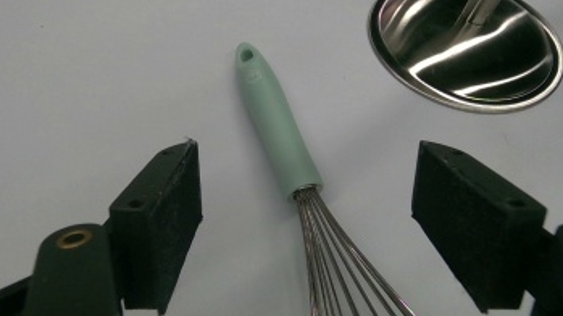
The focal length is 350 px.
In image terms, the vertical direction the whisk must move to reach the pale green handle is up.
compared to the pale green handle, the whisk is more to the right in this shot.
